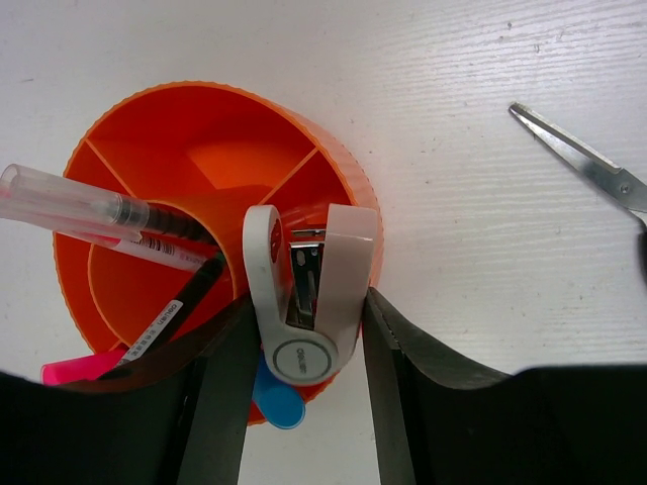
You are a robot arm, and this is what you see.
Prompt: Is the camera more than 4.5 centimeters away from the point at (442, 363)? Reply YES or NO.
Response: YES

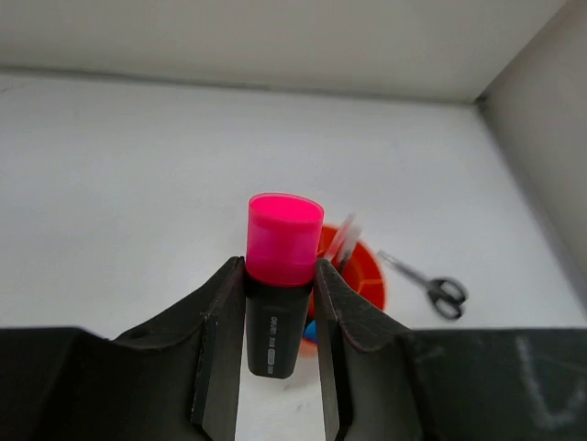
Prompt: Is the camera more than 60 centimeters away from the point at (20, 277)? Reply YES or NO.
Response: NO

